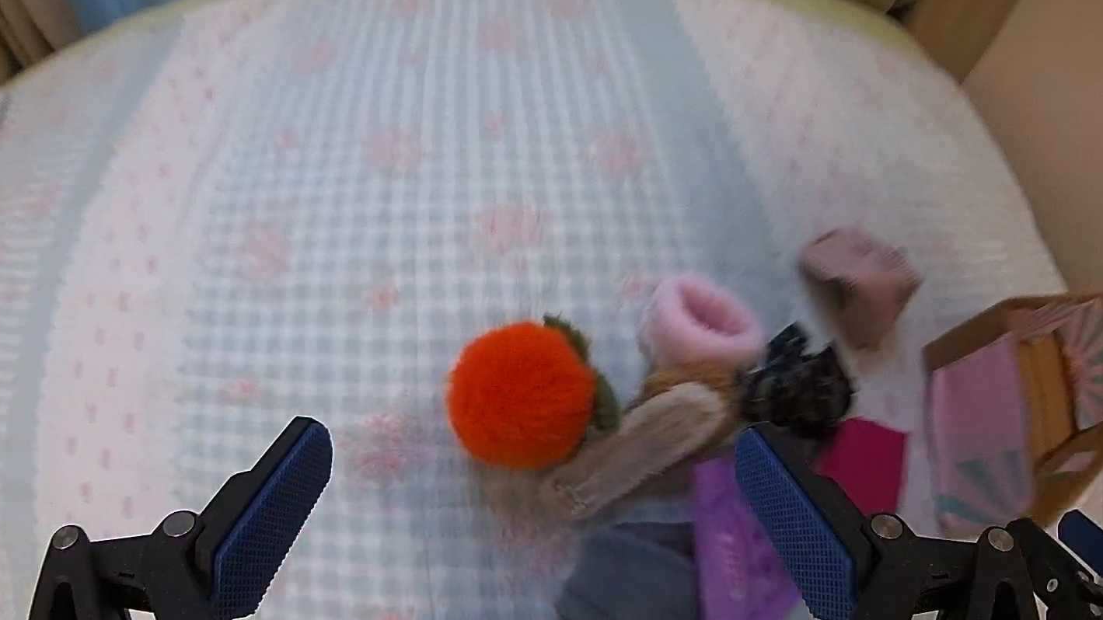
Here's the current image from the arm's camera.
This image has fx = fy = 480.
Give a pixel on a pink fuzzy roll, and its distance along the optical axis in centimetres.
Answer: (699, 322), 26.3 centimetres
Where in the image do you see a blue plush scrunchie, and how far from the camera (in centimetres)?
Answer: no blue plush scrunchie in this image
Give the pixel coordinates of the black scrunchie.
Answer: (800, 383)
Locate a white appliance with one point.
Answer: not in this picture
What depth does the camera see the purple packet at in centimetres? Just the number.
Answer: 17.5
